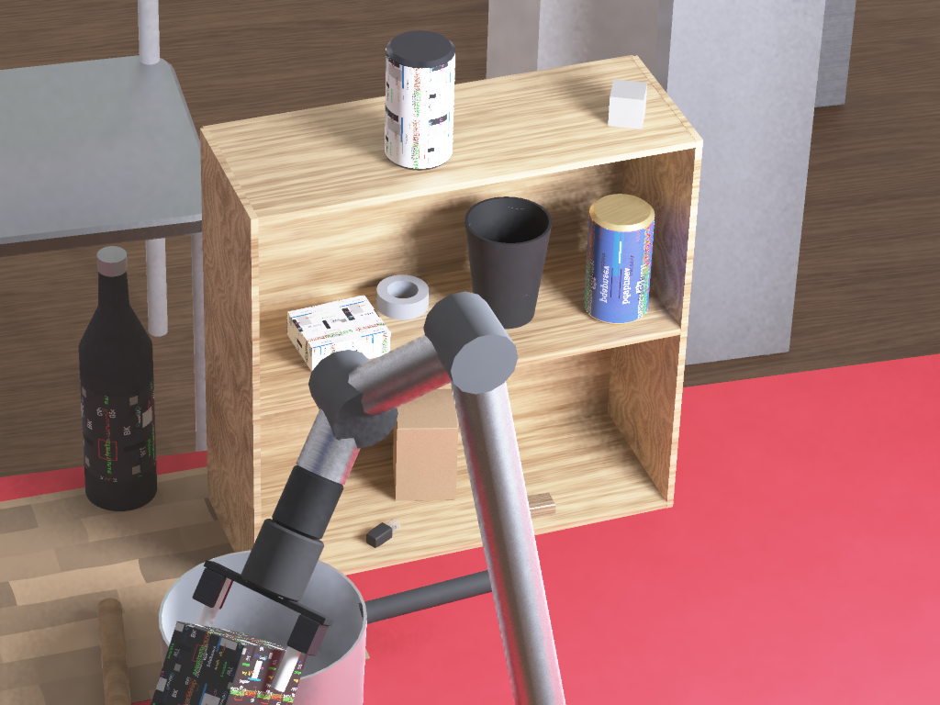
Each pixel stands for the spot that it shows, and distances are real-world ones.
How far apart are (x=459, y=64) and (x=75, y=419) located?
1.13 m

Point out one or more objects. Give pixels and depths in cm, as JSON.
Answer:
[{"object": "box", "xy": [338, 330], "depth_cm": 336.2}, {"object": "plug", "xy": [382, 532], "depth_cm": 348.5}]

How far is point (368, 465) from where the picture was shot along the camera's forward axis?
11.808 feet

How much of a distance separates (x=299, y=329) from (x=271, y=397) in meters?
0.09

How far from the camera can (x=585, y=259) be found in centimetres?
352.8

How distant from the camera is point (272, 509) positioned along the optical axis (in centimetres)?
353.4

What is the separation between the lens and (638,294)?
3414 mm

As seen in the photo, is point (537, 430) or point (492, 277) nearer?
point (492, 277)

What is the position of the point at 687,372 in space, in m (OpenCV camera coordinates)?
(0.314, 0.029, 4.859)

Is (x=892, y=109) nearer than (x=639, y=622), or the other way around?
(x=639, y=622)

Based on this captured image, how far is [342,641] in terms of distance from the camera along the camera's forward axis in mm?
3322

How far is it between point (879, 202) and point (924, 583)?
1.83 meters

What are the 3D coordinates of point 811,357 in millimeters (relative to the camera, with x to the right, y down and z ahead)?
(497, 7, 4897)

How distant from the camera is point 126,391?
344.6cm

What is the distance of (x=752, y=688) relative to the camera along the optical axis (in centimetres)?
333.9

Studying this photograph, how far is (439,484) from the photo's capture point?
3.54 m

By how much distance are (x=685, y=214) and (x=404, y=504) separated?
0.45m

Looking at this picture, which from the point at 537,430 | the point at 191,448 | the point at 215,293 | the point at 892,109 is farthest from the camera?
the point at 892,109
